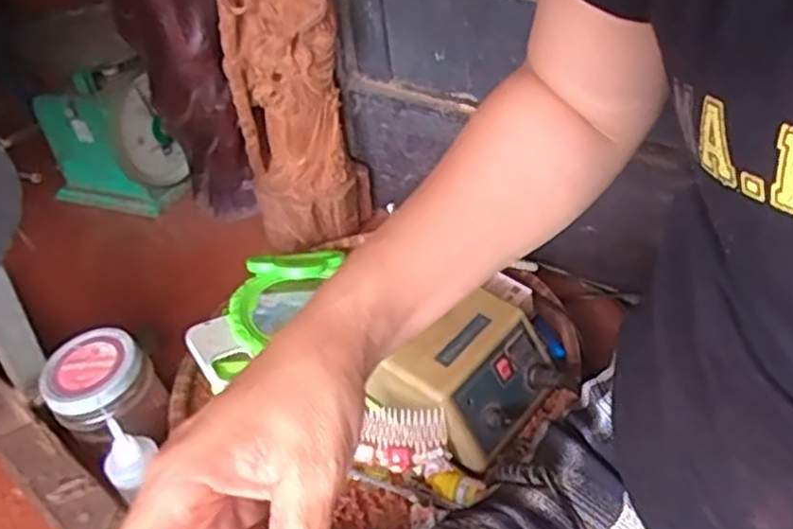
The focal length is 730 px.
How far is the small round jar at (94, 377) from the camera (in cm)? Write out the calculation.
Endpoints: (49, 409), (135, 341)
Actual span ~ 8.7 cm
Apparent span = sqrt((135 - 49)**2 + (409 - 341)**2) = 110 px
Distance = focal length * actual span / apparent span = 730 * 8.7 / 110 = 57.7 cm
